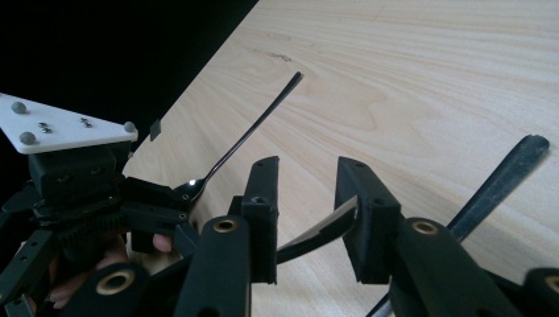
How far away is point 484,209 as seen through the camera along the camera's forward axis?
121mm

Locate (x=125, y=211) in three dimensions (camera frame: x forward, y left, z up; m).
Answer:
(0.208, 0.112, -0.039)

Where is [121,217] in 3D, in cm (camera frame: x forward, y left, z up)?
(20.6, 11.3, -4.3)

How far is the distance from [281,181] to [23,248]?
0.16m

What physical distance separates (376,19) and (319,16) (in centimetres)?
8.1

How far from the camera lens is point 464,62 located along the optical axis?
0.16 meters

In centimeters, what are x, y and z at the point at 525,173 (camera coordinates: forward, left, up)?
(11.9, -10.3, -0.6)

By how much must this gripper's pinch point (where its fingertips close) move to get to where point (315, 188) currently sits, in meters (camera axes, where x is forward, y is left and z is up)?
(0.074, -0.015, -0.013)

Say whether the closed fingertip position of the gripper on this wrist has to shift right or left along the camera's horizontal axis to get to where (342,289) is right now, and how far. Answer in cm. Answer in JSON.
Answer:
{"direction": "right", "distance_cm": 2.3}

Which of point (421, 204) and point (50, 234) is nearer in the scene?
point (421, 204)

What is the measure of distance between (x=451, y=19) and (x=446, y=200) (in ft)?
0.42

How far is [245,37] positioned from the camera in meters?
0.40

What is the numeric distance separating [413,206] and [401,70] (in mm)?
97

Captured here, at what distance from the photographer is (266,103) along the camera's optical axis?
0.907 ft

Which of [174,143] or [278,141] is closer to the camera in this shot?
[278,141]

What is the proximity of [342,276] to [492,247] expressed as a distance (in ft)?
0.22

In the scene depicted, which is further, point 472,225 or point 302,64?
point 302,64

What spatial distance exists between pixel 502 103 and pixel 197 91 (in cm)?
36.5

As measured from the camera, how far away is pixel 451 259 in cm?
5.7

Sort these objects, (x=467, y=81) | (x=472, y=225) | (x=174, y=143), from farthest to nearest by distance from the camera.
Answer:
(x=174, y=143) > (x=467, y=81) > (x=472, y=225)

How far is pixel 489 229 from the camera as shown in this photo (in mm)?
117

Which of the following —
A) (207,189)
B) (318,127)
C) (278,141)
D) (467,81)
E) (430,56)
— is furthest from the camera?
(207,189)

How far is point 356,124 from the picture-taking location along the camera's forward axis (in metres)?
0.19

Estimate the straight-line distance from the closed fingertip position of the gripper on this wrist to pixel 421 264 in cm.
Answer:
6.1

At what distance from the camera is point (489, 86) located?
14.7cm

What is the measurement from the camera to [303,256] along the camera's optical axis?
0.17 m

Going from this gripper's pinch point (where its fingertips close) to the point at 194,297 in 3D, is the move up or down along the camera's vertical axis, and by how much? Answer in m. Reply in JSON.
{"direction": "down", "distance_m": 0.017}
